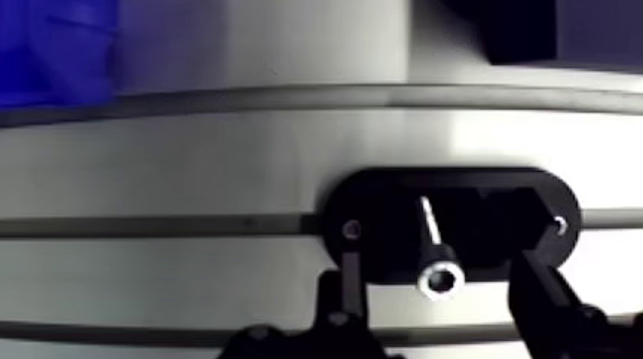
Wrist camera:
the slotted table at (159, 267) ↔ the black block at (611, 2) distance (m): 0.195
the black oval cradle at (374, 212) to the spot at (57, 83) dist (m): 0.123
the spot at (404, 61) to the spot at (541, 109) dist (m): 0.060
